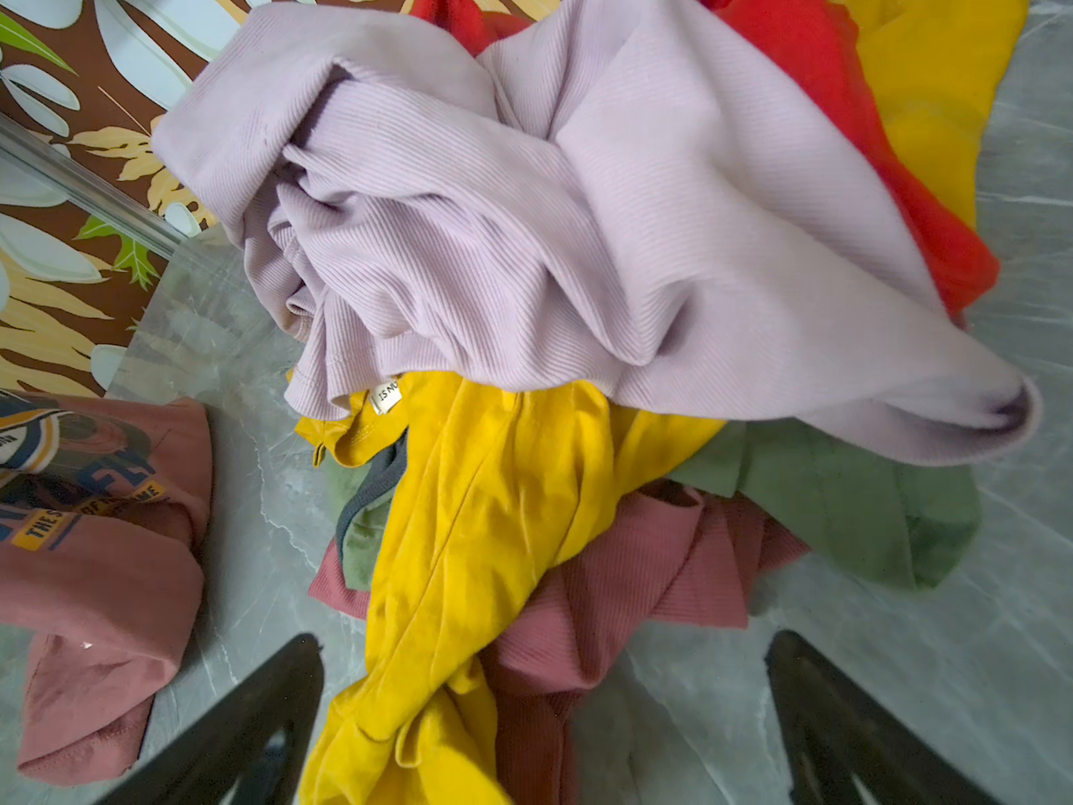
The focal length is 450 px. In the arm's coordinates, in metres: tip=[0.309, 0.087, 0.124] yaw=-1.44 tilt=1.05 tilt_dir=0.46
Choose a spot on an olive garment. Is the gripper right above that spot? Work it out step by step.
Olive garment: pixel (859, 508)
Where the gripper would land: (673, 661)
Offset right in the picture: about 0.075 m
Offset up in the picture: about 0.041 m
Picture right, in the arm's axes = (cos(yaw), sin(yaw)) = (cos(-1.44), sin(-1.44)) = (0.130, -0.991)
Picture up, in the arm's axes = (-sin(yaw), cos(yaw)) = (0.991, 0.130)
Move = offset right * picture right + offset up * picture up = 0.075 * (0.130, -0.991) + 0.041 * (0.991, 0.130) = (0.050, -0.069) m
Goal = tip + move = (0.309, 0.087) + (0.050, -0.069) = (0.359, 0.018) m
Distance to move = sqrt(0.050^2 + (-0.069)^2) = 0.085 m
Lined up (within 0.02 m)? 0.085 >= 0.02, so no
